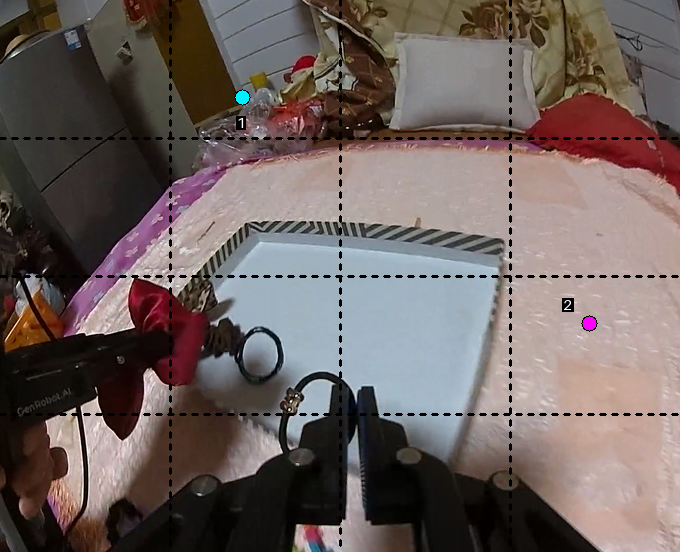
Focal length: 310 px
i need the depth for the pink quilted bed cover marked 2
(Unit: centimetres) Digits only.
20.5
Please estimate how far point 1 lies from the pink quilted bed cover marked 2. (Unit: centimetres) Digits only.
139.9
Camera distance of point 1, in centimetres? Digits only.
114.8
